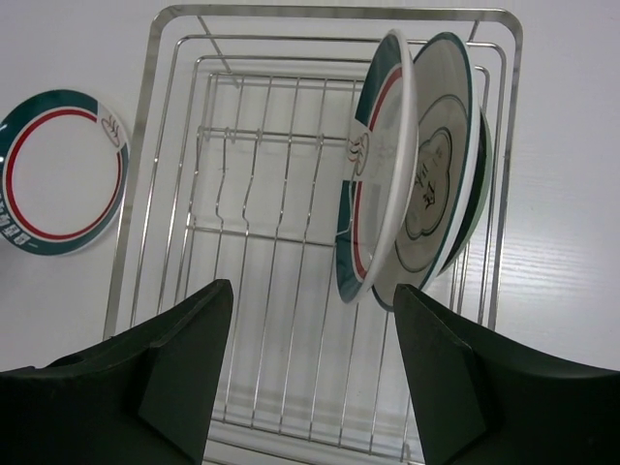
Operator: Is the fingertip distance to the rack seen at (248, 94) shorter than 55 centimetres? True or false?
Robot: true
